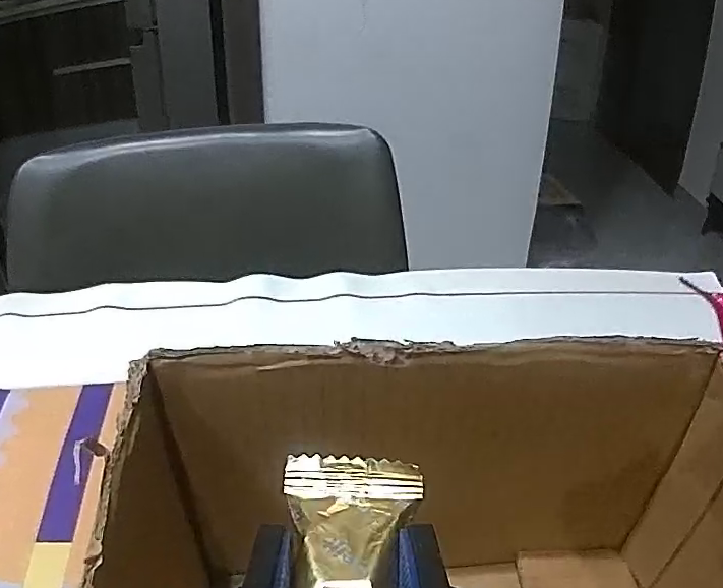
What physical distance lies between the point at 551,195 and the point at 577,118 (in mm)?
1690

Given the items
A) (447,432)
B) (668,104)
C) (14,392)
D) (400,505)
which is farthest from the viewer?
(668,104)

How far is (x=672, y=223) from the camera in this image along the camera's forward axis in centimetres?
228.8

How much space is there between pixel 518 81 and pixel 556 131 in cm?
208.8

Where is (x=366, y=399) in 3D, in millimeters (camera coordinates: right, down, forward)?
(2, 37, 219)

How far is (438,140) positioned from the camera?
1248 millimetres

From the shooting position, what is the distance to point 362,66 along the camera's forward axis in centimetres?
114.8

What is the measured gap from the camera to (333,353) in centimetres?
21.0

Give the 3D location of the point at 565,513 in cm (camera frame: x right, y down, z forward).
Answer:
(9.7, 10.1, 27.0)

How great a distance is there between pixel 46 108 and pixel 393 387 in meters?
3.24

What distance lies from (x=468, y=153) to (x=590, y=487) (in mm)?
1084

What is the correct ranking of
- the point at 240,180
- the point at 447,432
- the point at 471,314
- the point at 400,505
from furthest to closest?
the point at 240,180 > the point at 471,314 > the point at 447,432 > the point at 400,505

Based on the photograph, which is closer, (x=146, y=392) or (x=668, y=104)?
(x=146, y=392)

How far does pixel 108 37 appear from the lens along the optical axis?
8.910 ft

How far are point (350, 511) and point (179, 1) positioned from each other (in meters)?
1.31

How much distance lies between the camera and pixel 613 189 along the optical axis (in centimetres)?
252.5

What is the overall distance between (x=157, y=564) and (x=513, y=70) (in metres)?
1.18

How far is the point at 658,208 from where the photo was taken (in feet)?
7.91

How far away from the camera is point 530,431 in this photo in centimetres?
23.5

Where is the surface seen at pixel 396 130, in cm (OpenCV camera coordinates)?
(7.0, -32.9, 122.8)

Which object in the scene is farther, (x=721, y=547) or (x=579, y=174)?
(x=579, y=174)

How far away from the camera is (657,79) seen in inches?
101.87
